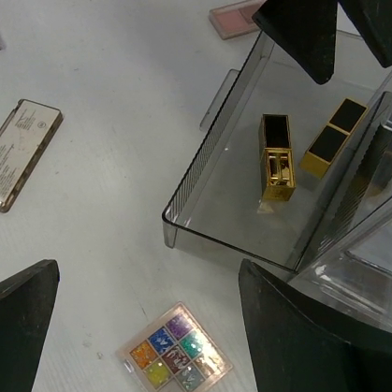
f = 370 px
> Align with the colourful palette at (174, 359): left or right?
right
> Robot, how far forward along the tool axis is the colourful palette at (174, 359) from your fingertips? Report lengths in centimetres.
2.8 cm
